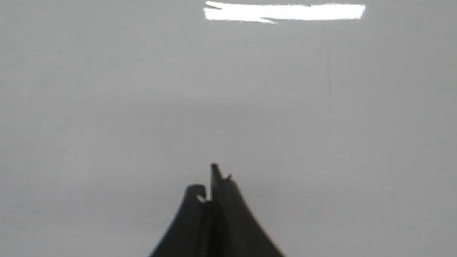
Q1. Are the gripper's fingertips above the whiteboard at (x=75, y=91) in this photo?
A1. No.

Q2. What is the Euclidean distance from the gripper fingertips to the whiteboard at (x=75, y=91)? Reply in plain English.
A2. Distance is 26.4 cm.

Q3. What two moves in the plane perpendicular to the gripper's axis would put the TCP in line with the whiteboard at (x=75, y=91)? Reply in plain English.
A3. The gripper should go 10.3 cm to the left and 5.6 cm down.

